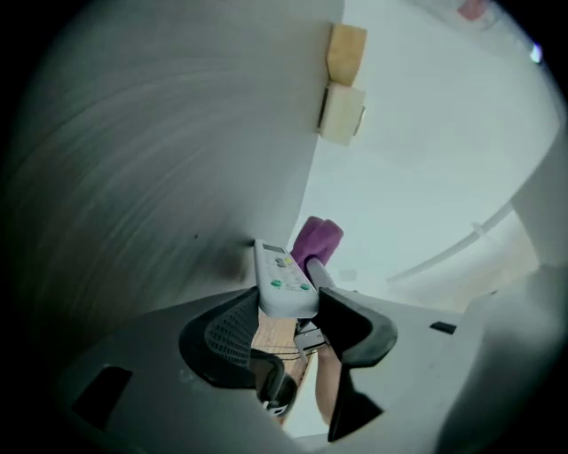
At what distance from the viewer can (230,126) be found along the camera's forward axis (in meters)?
0.073

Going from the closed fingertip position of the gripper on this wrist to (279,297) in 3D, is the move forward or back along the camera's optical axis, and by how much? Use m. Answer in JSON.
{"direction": "back", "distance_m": 0.026}

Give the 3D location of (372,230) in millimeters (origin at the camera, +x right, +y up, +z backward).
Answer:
(624, -36, -880)

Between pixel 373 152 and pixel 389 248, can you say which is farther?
pixel 389 248

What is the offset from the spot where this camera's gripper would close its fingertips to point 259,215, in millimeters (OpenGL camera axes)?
(-49, 68, -91)

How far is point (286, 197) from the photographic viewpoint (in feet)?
1.157

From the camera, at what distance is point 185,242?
0.242 feet

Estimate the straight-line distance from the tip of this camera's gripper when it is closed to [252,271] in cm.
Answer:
19.5

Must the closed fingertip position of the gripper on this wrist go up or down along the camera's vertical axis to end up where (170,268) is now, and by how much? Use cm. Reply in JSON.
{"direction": "up", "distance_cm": 2.7}

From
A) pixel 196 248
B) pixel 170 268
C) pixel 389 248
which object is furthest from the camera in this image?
pixel 389 248

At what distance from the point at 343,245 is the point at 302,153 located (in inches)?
39.04

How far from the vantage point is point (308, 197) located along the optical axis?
87.2cm

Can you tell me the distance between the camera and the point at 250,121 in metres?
0.090

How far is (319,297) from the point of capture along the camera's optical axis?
0.089 meters

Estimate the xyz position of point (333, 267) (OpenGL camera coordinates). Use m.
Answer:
(0.562, -0.510, -1.528)

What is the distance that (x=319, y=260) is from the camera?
19.5cm

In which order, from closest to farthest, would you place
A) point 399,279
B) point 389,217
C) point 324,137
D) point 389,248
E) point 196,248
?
point 196,248, point 324,137, point 389,217, point 389,248, point 399,279

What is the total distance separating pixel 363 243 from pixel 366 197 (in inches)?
18.83

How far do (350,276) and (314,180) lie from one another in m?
1.388

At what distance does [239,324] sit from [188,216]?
7.0 cm

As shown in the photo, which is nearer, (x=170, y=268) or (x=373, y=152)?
(x=170, y=268)

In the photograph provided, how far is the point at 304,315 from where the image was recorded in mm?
85

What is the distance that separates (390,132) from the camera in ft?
1.377

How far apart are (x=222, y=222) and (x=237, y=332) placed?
0.085 m

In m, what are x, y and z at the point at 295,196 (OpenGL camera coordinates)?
(0.033, 0.113, -0.515)

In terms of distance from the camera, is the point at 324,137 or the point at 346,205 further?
the point at 346,205
